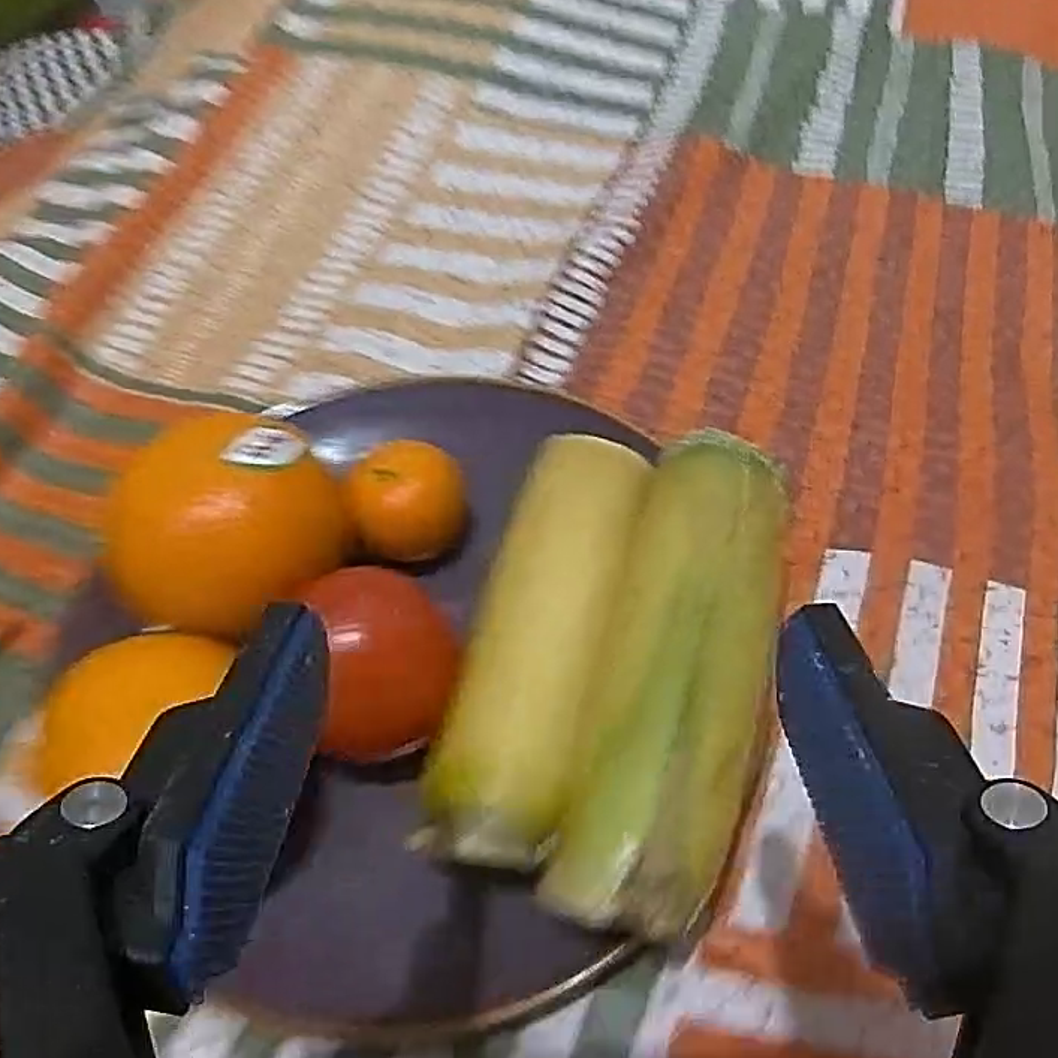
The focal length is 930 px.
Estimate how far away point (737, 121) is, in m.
0.39
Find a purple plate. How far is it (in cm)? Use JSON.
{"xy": [377, 943], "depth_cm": 17.9}
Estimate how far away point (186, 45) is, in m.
0.48
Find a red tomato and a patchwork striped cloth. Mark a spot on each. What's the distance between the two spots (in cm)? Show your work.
Red tomato: pixel (386, 633), depth ≈ 20.3 cm
Patchwork striped cloth: pixel (910, 187), depth ≈ 35.9 cm
Offset across the image ≈ 23.6 cm
Depth offset = 35.9 - 20.3 = 15.6 cm
Straight-line distance = sqrt(offset across the image^2 + depth offset^2) = sqrt(23.6^2 + 15.6^2) = 28.3 cm
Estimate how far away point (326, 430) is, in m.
0.28
